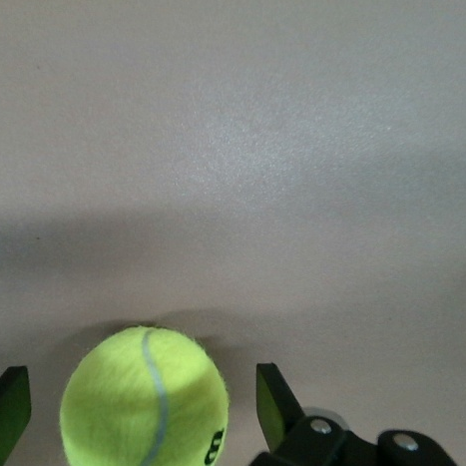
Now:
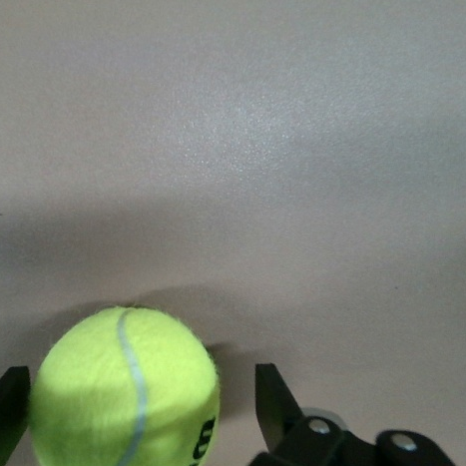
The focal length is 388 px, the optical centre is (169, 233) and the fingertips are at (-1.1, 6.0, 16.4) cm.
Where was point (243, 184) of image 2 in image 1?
[248, 201]
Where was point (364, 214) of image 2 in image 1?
[366, 233]
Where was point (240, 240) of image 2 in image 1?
[244, 251]
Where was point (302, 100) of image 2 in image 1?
[308, 130]
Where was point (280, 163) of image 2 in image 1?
[285, 184]
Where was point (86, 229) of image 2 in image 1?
[101, 239]
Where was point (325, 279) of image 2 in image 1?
[325, 289]
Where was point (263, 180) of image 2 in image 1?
[268, 198]
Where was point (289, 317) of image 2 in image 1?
[290, 323]
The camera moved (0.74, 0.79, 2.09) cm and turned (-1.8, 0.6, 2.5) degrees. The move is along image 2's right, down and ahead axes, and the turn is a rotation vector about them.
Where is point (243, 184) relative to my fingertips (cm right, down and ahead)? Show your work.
In image 1: (248, 201)
Lens distortion: small
With the camera's turn undone = (248, 201) rotated by (1.8, -0.6, -2.5) degrees = (242, 185)
Disparity in x = 242 - 243 = -1 px, too small to triangulate
Depth by eye ≈ 16.3 cm
Right of the camera = (x - centre x) · depth / focal length = (243 - 169) · 16.3 / 388 = 3.1 cm
Down from the camera = (y - centre y) · depth / focal length = (184 - 233) · 16.3 / 388 = -2.1 cm
From the fingertips = (right, down, depth) - fingertips = (3.1, -2.1, 16.3) - (-1.1, 6.0, 16.4) = (4.2, -8.1, -0.1) cm
Between the fingers? no
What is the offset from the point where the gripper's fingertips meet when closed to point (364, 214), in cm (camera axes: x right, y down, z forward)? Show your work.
In image 1: (366, 233)
Lens distortion: too large to triangulate
Depth by eye ≈ 16.7 cm
Right of the camera = (x - centre x) · depth / focal length = (364 - 169) · 16.7 / 388 = 8.4 cm
Down from the camera = (y - centre y) · depth / focal length = (214 - 233) · 16.7 / 388 = -0.8 cm
From the fingertips = (right, down, depth) - fingertips = (8.4, -0.8, 16.7) - (-1.1, 6.0, 16.4) = (9.5, -6.8, 0.3) cm
Between the fingers? no
